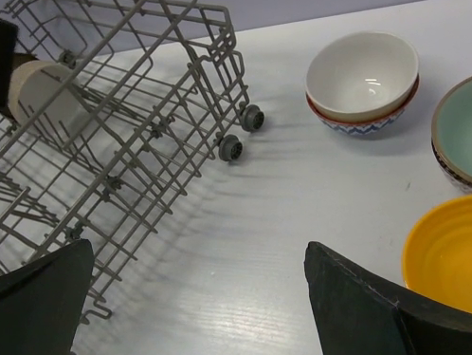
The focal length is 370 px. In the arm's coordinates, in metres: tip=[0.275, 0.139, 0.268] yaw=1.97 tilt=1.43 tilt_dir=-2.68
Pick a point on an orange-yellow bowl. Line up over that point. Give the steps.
Orange-yellow bowl: pixel (453, 255)
Where the gripper would land: (308, 352)
Offset right in the image ≈ 0.136 m
Offset up in the image ≈ 0.062 m
Image right, in the arm's axes = (cos(yaw), sin(yaw)) = (cos(1.97), sin(1.97)) = (-0.389, 0.921)
Image up, in the arm's axes = (-sin(yaw), cos(yaw)) = (-0.921, -0.389)
Move = offset right × image right + offset up × image up = 0.136 × (-0.389, 0.921) + 0.062 × (-0.921, -0.389) = (-0.110, 0.101) m
Goal = tip + move = (0.275, 0.139) + (-0.110, 0.101) = (0.165, 0.240) m
Length of the move = √((-0.110)² + 0.101²) = 0.149 m
Lined up already (within 0.02 m)? 0.149 ≥ 0.02, so no
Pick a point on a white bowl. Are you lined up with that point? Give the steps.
White bowl: pixel (365, 73)
Where the gripper would land: (308, 352)
Offset right in the image ≈ 0.112 m
Offset up in the image ≈ 0.298 m
Image right, in the arm's axes = (cos(yaw), sin(yaw)) = (cos(1.97), sin(1.97)) = (-0.389, 0.921)
Image up, in the arm's axes = (-sin(yaw), cos(yaw)) = (-0.921, -0.389)
Move = offset right × image right + offset up × image up = 0.112 × (-0.389, 0.921) + 0.298 × (-0.921, -0.389) = (-0.318, -0.013) m
Goal = tip + move = (0.275, 0.139) + (-0.318, -0.013) = (-0.043, 0.126) m
Length of the move = √((-0.318)² + (-0.013)²) = 0.318 m
Lined up (within 0.02 m)? 0.318 ≥ 0.02, so no
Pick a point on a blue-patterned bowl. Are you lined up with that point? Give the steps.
Blue-patterned bowl: pixel (358, 129)
Where the gripper would land: (308, 352)
Offset right in the image ≈ 0.089 m
Offset up in the image ≈ 0.215 m
Image right, in the arm's axes = (cos(yaw), sin(yaw)) = (cos(1.97), sin(1.97)) = (-0.389, 0.921)
Image up, in the arm's axes = (-sin(yaw), cos(yaw)) = (-0.921, -0.389)
Move = offset right × image right + offset up × image up = 0.089 × (-0.389, 0.921) + 0.215 × (-0.921, -0.389) = (-0.233, -0.002) m
Goal = tip + move = (0.275, 0.139) + (-0.233, -0.002) = (0.042, 0.137) m
Length of the move = √((-0.233)² + (-0.002)²) = 0.233 m
Lined up (within 0.02 m)? 0.233 ≥ 0.02, so no
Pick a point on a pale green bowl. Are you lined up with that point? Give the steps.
Pale green bowl: pixel (468, 125)
Where the gripper would land: (308, 352)
Offset right in the image ≈ 0.181 m
Offset up in the image ≈ 0.183 m
Image right, in the arm's axes = (cos(yaw), sin(yaw)) = (cos(1.97), sin(1.97)) = (-0.389, 0.921)
Image up, in the arm's axes = (-sin(yaw), cos(yaw)) = (-0.921, -0.389)
Move = offset right × image right + offset up × image up = 0.181 × (-0.389, 0.921) + 0.183 × (-0.921, -0.389) = (-0.239, 0.096) m
Goal = tip + move = (0.275, 0.139) + (-0.239, 0.096) = (0.036, 0.235) m
Length of the move = √((-0.239)² + 0.096²) = 0.258 m
Lined up (within 0.02 m)? 0.258 ≥ 0.02, so no
